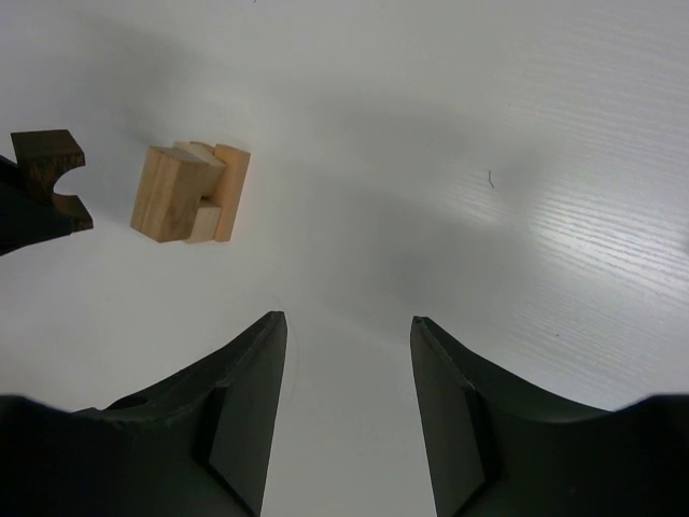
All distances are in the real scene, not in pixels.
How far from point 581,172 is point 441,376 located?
0.22 m

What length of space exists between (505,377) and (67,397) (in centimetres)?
51.4

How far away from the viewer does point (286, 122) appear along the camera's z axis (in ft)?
1.05

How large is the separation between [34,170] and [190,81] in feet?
0.50

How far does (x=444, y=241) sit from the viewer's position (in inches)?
11.51

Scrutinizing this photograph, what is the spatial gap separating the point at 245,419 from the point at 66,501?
0.175 ft

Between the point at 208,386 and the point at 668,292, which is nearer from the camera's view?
the point at 208,386

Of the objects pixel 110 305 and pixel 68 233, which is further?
pixel 110 305

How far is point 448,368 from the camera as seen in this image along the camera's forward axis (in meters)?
0.09

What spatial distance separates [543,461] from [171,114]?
1.255ft

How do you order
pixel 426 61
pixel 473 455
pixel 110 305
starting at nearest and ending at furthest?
pixel 473 455 → pixel 426 61 → pixel 110 305

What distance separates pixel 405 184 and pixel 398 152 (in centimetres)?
2.3

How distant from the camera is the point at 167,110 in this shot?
0.36m

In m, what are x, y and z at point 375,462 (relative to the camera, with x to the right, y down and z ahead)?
(0.018, 0.158, 0.336)

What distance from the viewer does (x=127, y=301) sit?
404 millimetres

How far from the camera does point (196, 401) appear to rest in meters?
0.07

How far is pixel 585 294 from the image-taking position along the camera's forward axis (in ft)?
0.87

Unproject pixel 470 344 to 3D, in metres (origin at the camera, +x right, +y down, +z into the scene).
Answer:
(0.083, 0.056, 0.296)

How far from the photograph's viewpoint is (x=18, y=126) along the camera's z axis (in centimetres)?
42.1

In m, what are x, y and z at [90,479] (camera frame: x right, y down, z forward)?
(-0.028, 0.023, 0.045)

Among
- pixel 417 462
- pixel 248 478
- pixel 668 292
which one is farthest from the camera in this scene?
pixel 417 462

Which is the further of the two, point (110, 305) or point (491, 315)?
point (110, 305)

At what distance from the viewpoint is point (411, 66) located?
283 millimetres
